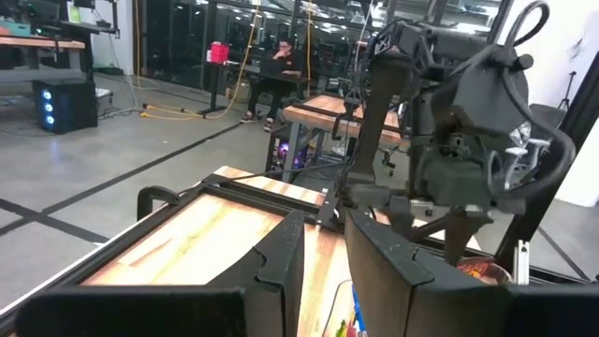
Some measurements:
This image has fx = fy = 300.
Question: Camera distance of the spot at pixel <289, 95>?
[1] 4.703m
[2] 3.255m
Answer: [1]

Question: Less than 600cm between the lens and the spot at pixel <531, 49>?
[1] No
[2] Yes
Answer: [2]

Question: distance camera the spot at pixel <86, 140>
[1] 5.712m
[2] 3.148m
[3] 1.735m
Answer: [2]

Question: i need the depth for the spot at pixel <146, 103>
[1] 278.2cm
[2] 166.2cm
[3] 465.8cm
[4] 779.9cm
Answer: [3]

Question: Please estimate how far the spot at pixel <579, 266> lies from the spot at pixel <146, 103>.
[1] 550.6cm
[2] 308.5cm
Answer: [1]

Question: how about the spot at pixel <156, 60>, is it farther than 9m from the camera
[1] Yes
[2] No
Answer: [2]

